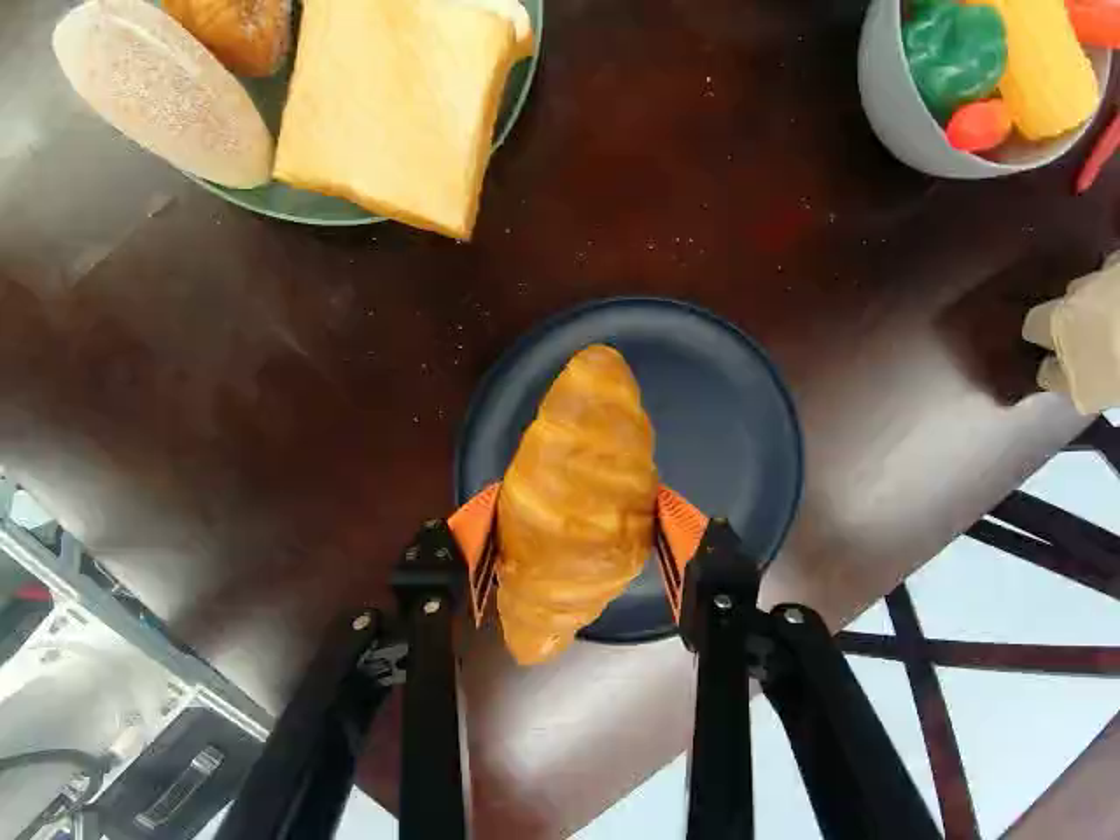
(1) Can you estimate how far the round dark blue plate at (718, 403) is from the white bowl at (903, 123) (inches)? Answer in JSON.
Solution: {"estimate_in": 8.1}
(2) How wide is the golden-brown croissant at (578, 497), for grasping purposes (inches)? Answer in JSON.
Solution: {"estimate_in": 2.4}
(3) Is the round dark blue plate at (718, 403) nearer the camera than the golden-brown croissant at (578, 497), or is it the reverse? Answer in JSON.
Solution: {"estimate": "golden-brown croissant"}
(4) So how long's the golden-brown croissant at (578, 497) (inches)? Answer in JSON.
Solution: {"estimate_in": 4.5}
(5) What depth does the camera see the white bowl at (inches)? Answer in JSON.
Solution: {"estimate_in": 10.0}
(6) What's the depth to the green plate at (273, 200) (inches)? Answer in JSON.
Solution: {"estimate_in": 9.8}
